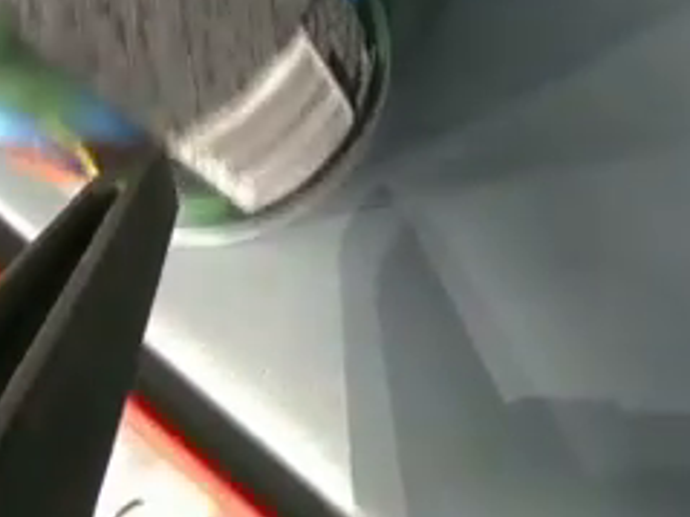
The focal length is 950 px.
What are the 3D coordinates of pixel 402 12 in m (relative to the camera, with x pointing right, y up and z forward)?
(0.011, 0.046, 0.177)

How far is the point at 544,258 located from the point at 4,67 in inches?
3.52

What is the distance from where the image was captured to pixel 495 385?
0.157 meters

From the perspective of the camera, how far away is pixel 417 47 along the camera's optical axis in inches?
6.89

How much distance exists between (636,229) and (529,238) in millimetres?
18

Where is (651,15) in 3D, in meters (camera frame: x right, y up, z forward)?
(0.055, 0.044, 0.165)

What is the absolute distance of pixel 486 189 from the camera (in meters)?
0.166

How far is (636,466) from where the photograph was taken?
0.149 metres

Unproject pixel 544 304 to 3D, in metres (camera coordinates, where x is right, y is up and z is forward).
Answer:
(0.034, -0.008, 0.159)

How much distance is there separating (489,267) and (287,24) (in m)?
0.055

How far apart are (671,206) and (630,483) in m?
0.047

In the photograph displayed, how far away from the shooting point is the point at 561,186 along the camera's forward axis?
0.163m

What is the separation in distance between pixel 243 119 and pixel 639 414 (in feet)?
0.255

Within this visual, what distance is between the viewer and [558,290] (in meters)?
0.159

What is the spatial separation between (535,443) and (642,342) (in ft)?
0.079

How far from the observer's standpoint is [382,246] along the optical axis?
0.168m

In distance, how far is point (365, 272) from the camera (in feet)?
0.550

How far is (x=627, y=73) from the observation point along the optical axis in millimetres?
164
